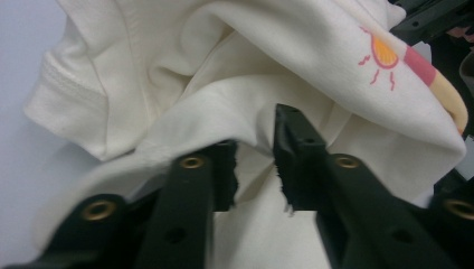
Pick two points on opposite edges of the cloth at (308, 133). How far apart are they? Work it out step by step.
Real size ≈ 16.6 cm
Opposite edges: (56, 133), (458, 133)
Size in the image = 458 - 56 = 402 px
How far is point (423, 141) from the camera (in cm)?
10.1
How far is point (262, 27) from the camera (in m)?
0.091
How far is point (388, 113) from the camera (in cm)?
9.0
